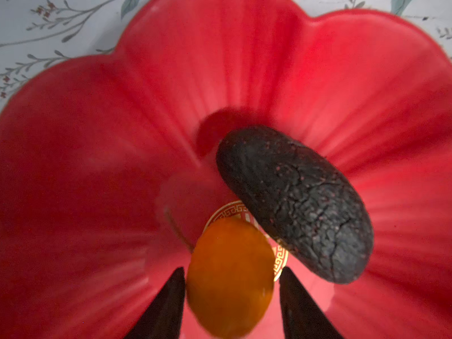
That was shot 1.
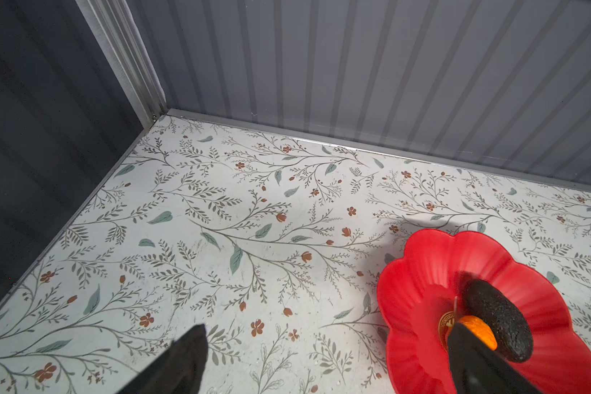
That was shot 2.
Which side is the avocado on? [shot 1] right
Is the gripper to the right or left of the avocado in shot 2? left
